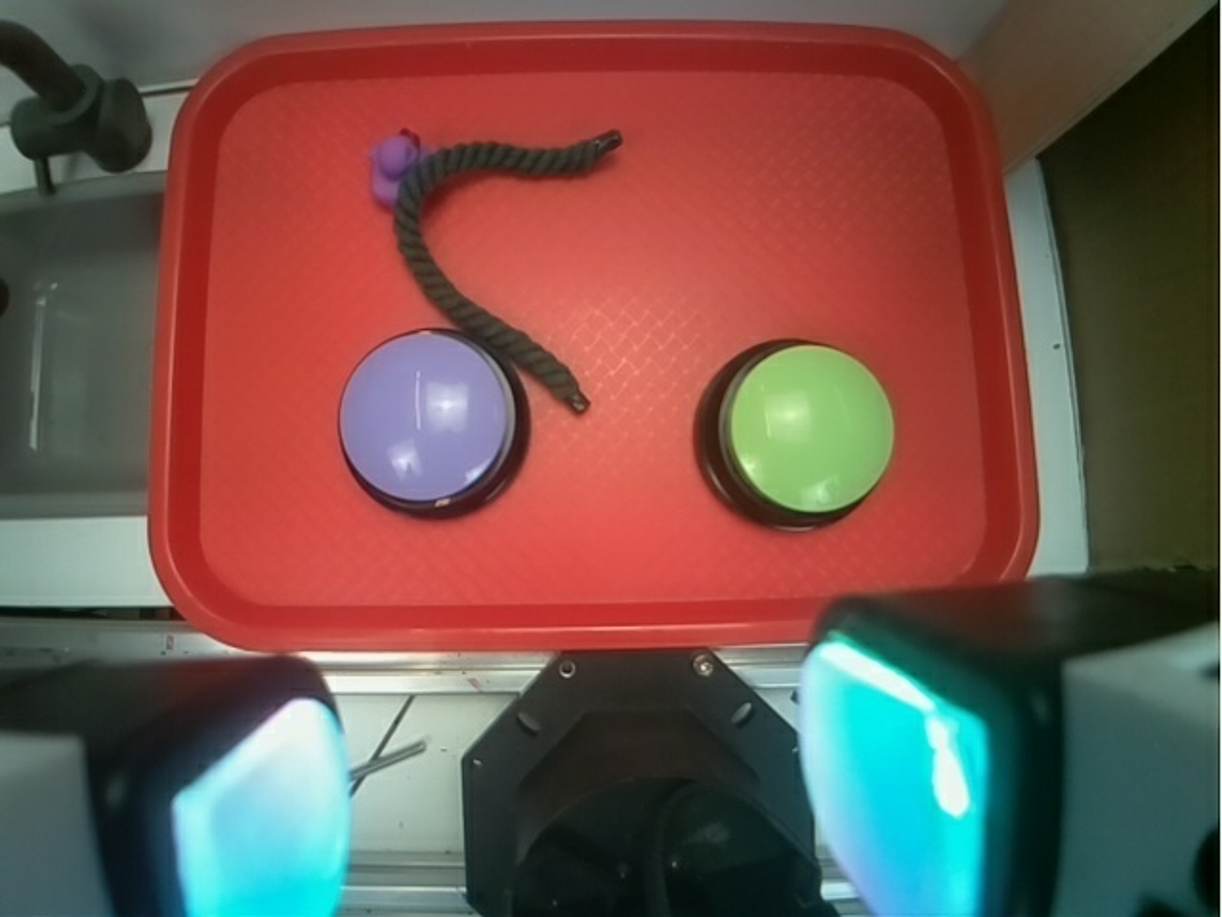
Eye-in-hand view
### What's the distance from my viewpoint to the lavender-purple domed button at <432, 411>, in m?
0.26 m

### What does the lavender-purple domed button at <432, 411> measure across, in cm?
8 cm

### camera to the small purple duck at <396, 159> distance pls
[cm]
29 cm

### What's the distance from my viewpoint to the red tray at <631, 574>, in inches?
11 in

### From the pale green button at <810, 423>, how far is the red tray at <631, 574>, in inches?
4 in

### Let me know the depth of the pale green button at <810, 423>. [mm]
255 mm

